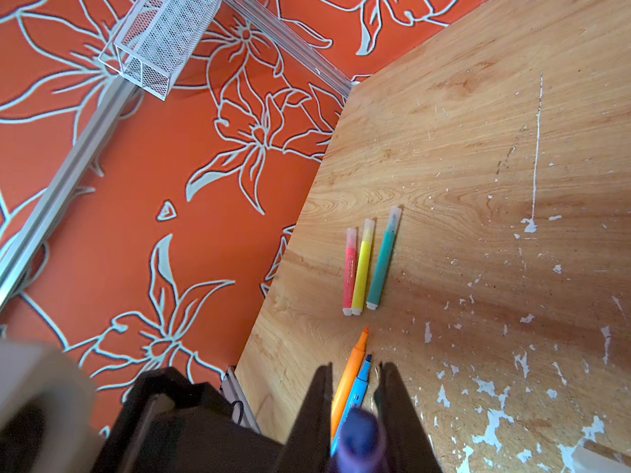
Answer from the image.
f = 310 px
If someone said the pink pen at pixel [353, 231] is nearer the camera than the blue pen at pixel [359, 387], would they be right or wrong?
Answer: wrong
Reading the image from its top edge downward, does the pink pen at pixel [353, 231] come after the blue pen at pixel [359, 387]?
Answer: no
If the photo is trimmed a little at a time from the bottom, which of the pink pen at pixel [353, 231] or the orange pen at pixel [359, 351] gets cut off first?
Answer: the orange pen
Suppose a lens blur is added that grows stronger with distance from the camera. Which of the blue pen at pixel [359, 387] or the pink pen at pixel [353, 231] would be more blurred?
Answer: the pink pen
